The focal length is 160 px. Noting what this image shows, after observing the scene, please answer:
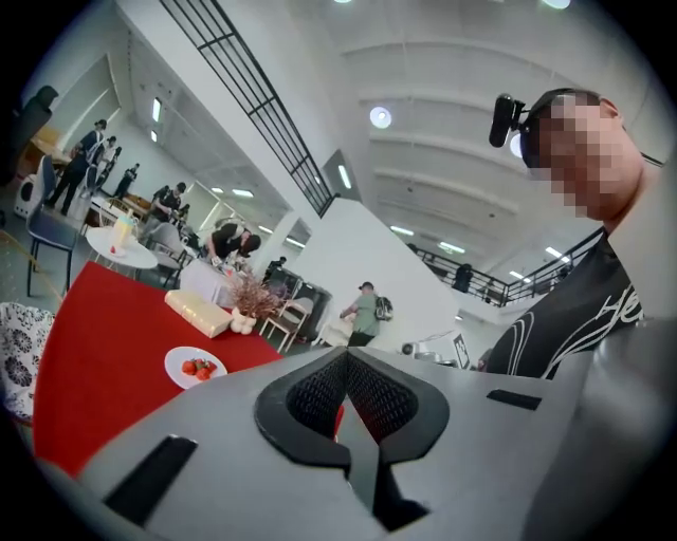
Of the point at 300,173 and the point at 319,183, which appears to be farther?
the point at 319,183

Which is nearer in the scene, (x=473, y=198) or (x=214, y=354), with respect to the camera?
(x=214, y=354)

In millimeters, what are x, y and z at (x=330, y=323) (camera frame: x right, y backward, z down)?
(-231, -3212, 1132)

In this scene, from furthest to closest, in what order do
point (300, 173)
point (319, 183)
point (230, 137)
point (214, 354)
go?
point (319, 183) → point (300, 173) → point (230, 137) → point (214, 354)

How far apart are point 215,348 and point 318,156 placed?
449.2cm

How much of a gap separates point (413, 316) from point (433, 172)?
13.878 ft

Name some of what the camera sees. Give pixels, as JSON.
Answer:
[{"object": "plate", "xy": [176, 364]}]

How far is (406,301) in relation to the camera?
3.022 m

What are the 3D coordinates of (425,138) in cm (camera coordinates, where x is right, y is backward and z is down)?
(222.2, -325.1, -346.5)

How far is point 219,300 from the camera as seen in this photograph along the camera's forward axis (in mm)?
1215

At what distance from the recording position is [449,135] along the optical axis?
2.835 m

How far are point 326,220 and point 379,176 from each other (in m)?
2.760

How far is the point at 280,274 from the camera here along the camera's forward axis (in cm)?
295.3

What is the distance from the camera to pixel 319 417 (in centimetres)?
6.9

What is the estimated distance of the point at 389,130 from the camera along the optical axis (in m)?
3.521

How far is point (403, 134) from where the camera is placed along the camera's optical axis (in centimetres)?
345.4

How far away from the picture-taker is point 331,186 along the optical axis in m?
4.555

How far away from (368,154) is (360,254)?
3.583 meters
